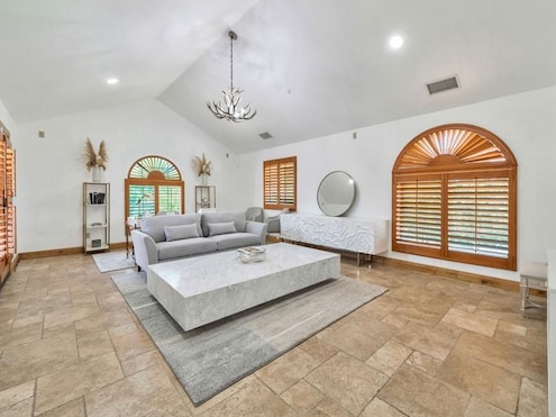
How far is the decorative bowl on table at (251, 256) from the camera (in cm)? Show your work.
Endpoints: (237, 256), (265, 254)
Actual size ≈ 34.8 cm
Size in pixels = sqrt((265 - 237)^2 + (256 - 254)^2) = 28 px
Focal length ≈ 260 px
Distance = focal length * actual size / size in pixels = 260 * 34.8 / 28 = 323.1 cm
